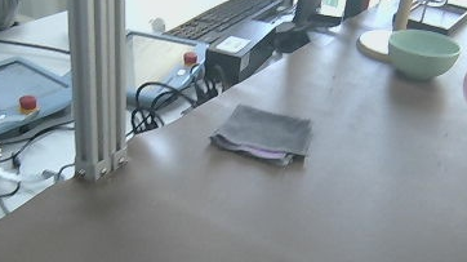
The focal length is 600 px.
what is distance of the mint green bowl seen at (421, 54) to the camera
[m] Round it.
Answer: 1.00 metres.
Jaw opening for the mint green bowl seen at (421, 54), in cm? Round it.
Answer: 11 centimetres.
